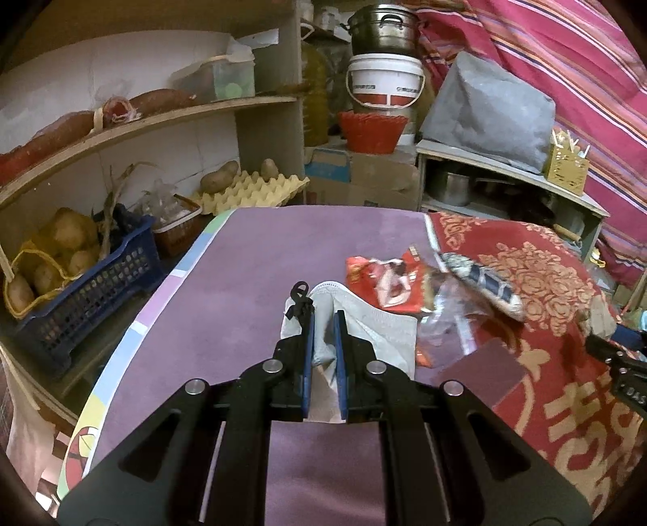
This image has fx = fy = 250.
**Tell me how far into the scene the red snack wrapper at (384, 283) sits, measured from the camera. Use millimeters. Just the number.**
202

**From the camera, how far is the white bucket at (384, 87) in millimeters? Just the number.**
732

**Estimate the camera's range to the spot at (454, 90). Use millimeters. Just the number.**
640

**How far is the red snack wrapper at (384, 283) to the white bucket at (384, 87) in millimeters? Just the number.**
843

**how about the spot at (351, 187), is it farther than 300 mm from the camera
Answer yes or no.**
Yes

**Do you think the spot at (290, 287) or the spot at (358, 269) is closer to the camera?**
spot at (358, 269)

